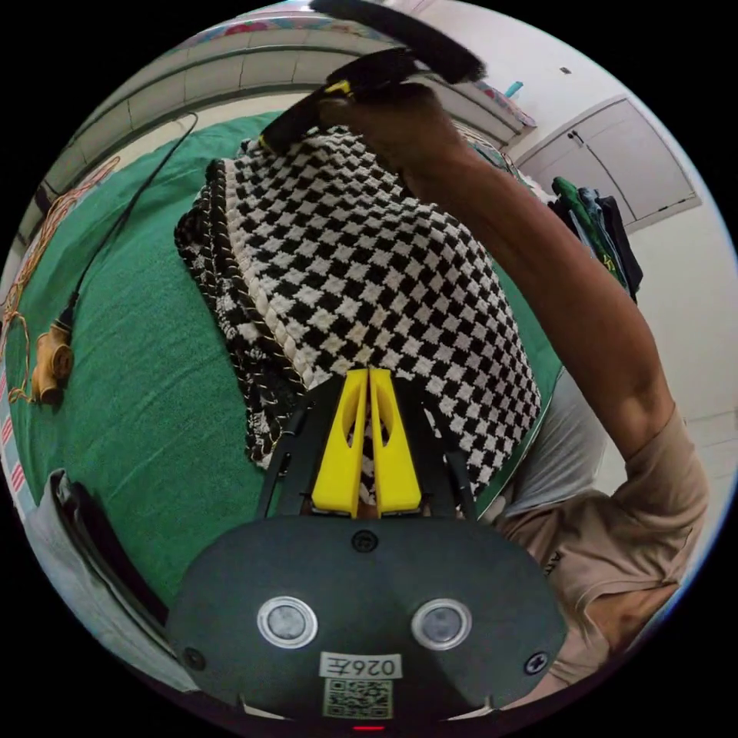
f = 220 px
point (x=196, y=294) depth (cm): 13.9
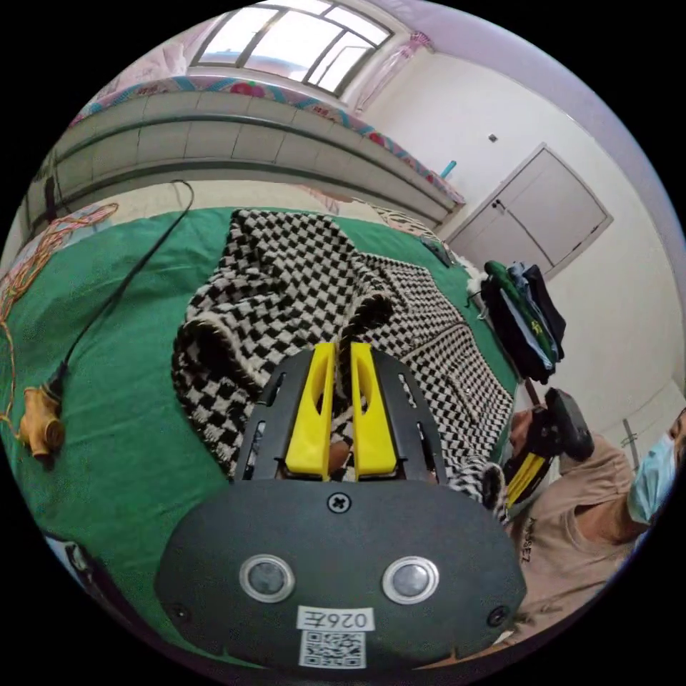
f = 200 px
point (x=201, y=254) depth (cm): 22.6
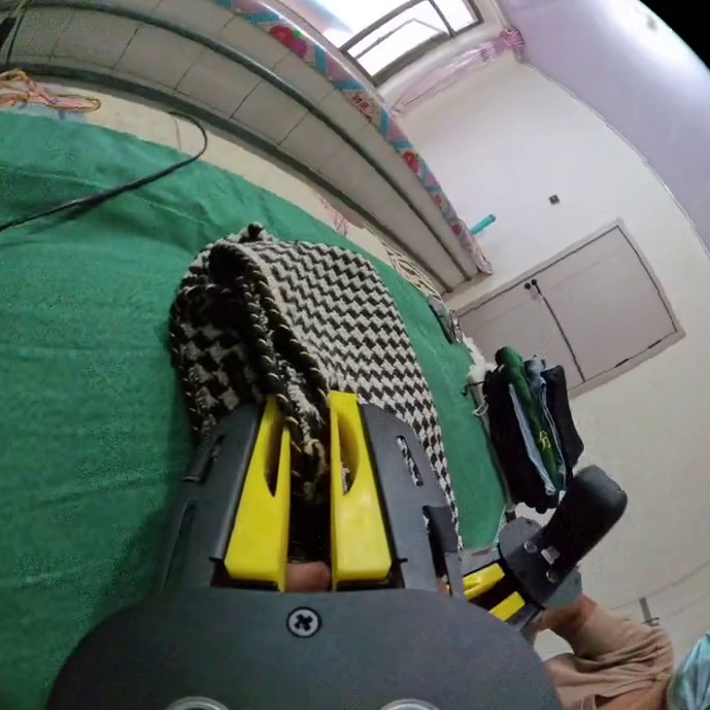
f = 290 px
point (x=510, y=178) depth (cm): 234.5
